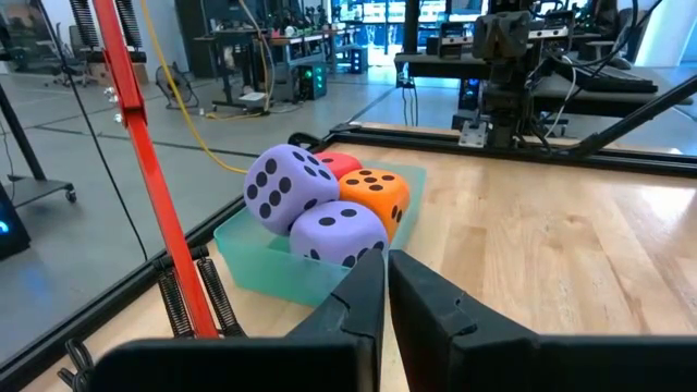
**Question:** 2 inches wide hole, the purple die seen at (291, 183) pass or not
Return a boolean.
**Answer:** False

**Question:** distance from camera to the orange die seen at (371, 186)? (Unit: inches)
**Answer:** 17.1

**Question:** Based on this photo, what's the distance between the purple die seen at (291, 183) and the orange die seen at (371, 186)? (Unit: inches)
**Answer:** 4.1

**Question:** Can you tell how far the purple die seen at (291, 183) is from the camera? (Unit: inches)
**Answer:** 14.9

